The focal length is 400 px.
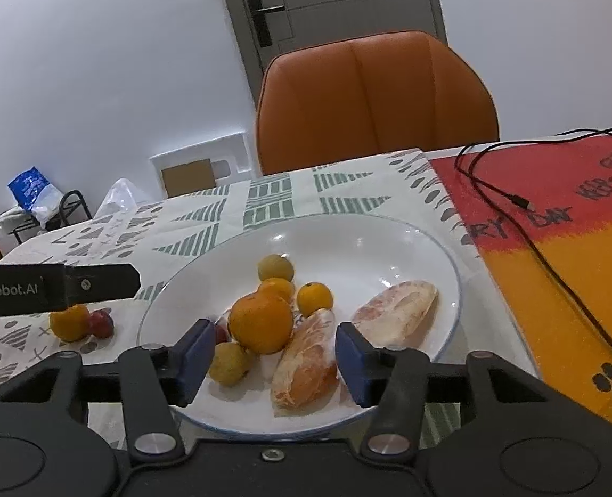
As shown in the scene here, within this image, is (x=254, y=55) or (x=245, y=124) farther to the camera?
(x=245, y=124)

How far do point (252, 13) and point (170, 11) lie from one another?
0.366 meters

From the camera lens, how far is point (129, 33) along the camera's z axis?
146.5 centimetres

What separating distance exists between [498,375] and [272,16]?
5.656ft

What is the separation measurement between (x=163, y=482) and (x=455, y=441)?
0.046m

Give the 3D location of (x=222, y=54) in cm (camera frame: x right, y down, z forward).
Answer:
(-34.8, -83.8, 154.9)

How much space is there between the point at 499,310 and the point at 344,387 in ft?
0.350

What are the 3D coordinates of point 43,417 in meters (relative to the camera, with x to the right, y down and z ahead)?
(-0.045, 0.031, 0.054)

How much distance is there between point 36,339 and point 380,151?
69.5 centimetres

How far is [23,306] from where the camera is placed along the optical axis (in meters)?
0.116

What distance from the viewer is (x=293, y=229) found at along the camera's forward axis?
334 mm

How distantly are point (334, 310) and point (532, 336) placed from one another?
0.140 m

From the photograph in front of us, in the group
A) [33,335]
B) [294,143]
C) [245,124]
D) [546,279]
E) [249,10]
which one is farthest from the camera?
[245,124]

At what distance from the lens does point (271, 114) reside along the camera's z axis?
70.5 cm

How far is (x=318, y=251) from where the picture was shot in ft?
1.063

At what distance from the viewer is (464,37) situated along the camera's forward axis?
1329 millimetres

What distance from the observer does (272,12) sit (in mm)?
1461

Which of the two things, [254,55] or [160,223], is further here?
[254,55]

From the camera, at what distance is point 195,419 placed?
0.580ft

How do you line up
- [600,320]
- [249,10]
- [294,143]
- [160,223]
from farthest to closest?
[249,10], [294,143], [160,223], [600,320]

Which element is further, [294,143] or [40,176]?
[40,176]

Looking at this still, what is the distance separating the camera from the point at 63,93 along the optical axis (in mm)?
1579

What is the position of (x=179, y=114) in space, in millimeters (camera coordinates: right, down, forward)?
(-569, -612, 1676)
